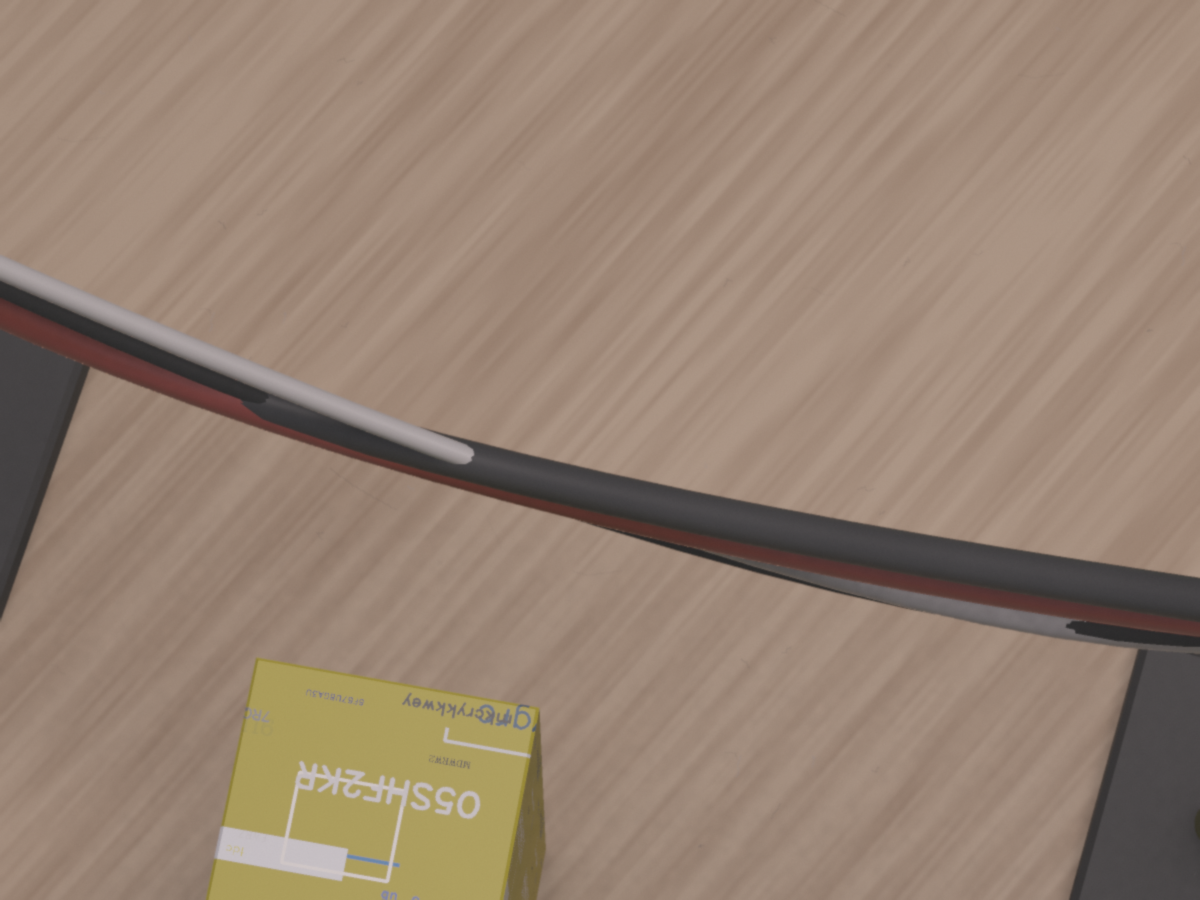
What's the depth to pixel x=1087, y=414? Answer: 123cm
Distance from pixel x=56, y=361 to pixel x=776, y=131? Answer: 22cm
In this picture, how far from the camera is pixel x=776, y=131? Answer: 126cm
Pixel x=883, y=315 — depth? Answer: 124cm
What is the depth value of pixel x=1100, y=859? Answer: 118cm
